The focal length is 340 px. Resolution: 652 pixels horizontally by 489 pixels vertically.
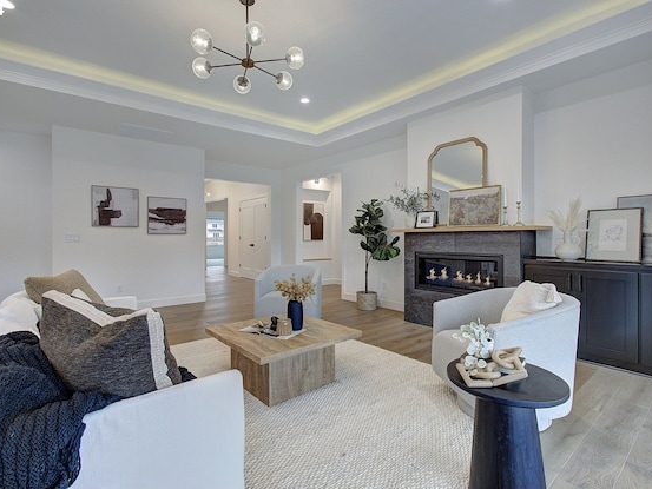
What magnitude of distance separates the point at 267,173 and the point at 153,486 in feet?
23.7

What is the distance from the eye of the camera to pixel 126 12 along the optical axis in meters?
2.81

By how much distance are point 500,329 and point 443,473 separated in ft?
2.57

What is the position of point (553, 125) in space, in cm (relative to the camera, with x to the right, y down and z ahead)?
(250, -131, 377)

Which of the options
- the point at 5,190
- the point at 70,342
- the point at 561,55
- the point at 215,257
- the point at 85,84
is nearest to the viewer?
the point at 70,342

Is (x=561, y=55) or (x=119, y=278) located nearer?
(x=561, y=55)

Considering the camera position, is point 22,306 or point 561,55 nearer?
point 22,306

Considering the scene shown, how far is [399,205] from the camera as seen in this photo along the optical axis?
4908 mm

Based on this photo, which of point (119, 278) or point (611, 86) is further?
point (119, 278)

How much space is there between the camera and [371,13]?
9.31 feet

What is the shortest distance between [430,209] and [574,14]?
2306mm

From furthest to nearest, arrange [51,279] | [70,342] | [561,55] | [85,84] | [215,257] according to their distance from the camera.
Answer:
[215,257] → [85,84] → [561,55] → [51,279] → [70,342]

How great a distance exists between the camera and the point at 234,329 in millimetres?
2780

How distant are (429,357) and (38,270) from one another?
20.0 ft

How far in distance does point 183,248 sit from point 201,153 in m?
1.70

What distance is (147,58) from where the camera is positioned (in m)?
3.55

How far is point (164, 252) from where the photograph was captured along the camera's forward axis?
583cm

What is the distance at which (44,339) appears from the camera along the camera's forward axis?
129 cm

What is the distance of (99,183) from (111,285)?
1.56 meters

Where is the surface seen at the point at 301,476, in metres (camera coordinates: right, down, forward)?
(-0.12, 1.14, 1.70)

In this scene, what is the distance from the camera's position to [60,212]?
4.91 m

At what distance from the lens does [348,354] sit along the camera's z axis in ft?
11.0

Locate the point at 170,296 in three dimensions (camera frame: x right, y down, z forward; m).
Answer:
(-2.64, 0.88, 5.88)
